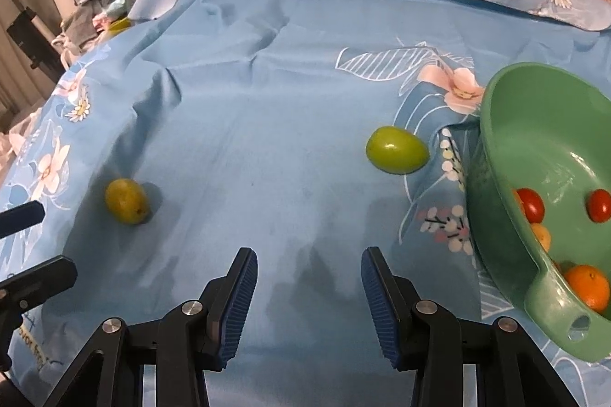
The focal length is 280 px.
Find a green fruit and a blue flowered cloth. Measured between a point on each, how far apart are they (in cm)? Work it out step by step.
Green fruit: at (395, 151), depth ≈ 18.8 cm
Blue flowered cloth: at (243, 103), depth ≈ 26.3 cm
Gap across the image ≈ 13.6 cm
Depth gap = 26.3 - 18.8 = 7.5 cm
Total distance = √(gap across the image² + depth gap²) = √(13.6² + 7.5²) = 15.5 cm
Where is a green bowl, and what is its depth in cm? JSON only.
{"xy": [538, 130], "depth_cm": 18.6}
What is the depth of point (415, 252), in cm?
15.3
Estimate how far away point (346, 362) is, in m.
0.120
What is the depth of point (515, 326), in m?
0.059
